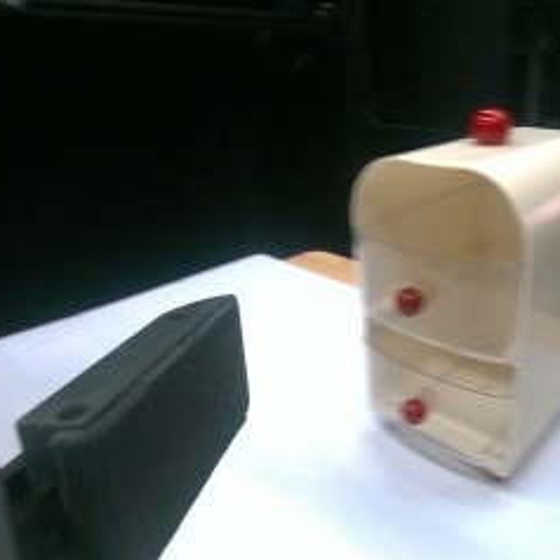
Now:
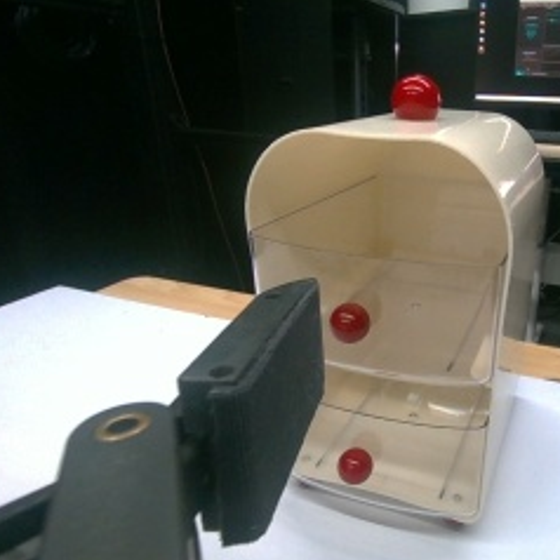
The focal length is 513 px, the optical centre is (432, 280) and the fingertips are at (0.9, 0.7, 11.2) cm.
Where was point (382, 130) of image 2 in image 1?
[448, 157]
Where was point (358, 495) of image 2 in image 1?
[421, 436]
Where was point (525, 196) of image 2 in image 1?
out of view
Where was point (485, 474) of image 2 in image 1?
[517, 438]
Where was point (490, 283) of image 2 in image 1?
[513, 282]
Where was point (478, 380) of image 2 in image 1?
[503, 358]
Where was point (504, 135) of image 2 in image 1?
[556, 159]
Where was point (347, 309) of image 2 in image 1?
[409, 291]
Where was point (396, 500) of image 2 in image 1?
[448, 445]
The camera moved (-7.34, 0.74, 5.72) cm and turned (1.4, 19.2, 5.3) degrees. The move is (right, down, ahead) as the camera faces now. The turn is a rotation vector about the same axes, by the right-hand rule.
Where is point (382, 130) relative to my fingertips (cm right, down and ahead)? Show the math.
Same point in image 1: (448, 157)
Lens distortion: small
Corrected for the turn = (448, 157) rotated by (-1.4, -19.2, -5.3) degrees = (260, 172)
Disparity in x = 260 - 382 = -122 px
Pixels from centre = 260 - 432 = -172 px
Depth = (focal length * move right - pixels from centre * move ahead) / disparity = (513 * (-7.34) - (-172) * 5.72) / (-122) = (-3765.42 - (-983.84)) / (-122) = -2781.58 / (-122) = 22.8 cm
Right of the camera = (x - centre x) * depth / focal length = (382 - 432) * 22.8 / 513 = -2.2 cm
Down from the camera = (y - centre y) * depth / focal length = (130 - 280) * 22.8 / 513 = -6.7 cm
Offset = (right, down, depth) - fingertips = (-2.2, -6.7, 22.8) - (0.9, 0.7, 11.2) = (-3.1, -7.4, 11.6) cm
Would closing now pinch that exact spot? no
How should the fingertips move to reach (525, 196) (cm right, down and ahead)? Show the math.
Same point in image 1: out of view, so can't triangulate
Depth ≈ 25.5 cm
Right of the camera = (x - centre x) * depth / focal length = (525 - 432) * 25.5 / 513 = 4.6 cm
Down from the camera = (y - centre y) * depth / focal length = (196 - 280) * 25.5 / 513 = -4.2 cm
Offset = (right, down, depth) - fingertips = (4.6, -4.2, 25.5) - (0.9, 0.7, 11.2) = (3.7, -4.9, 14.3) cm
Would closing now pinch that exact spot? no
